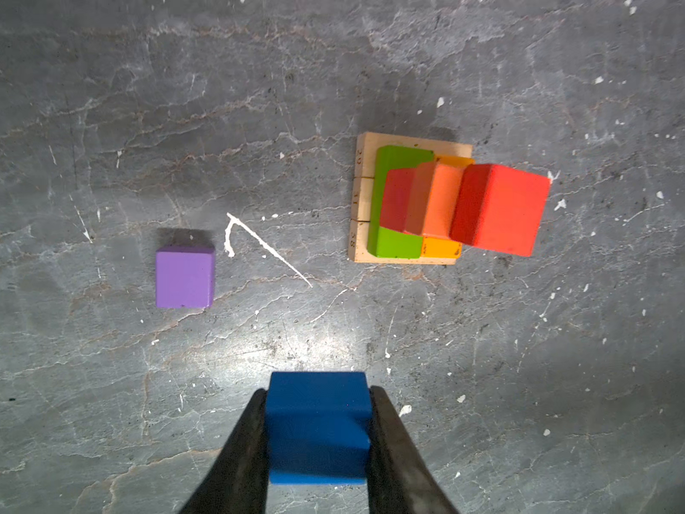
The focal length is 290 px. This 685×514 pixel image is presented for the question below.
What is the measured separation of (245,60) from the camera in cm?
15.3

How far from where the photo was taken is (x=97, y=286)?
6.09 inches

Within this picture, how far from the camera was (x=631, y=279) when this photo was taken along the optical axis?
29.0 cm

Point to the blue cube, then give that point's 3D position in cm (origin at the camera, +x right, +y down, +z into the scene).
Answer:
[316, 427], at (-0.7, 4.3, 8.1)

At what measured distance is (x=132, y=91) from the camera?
0.140m

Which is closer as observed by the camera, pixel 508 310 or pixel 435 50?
pixel 435 50

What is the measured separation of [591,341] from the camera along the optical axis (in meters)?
0.290

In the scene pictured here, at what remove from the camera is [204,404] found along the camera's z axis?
0.620 feet

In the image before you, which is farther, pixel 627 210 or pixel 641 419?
pixel 641 419

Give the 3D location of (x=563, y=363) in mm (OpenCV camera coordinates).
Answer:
(200, 90, 285)

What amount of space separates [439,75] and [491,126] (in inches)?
2.07

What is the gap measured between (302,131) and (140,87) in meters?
0.089

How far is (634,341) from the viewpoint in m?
0.309

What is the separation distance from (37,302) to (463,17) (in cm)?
30.1

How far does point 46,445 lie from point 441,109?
1.037 ft

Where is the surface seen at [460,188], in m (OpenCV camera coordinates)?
(0.048, -0.027, 0.123)

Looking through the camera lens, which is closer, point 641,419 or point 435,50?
point 435,50

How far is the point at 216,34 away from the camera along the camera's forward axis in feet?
0.481
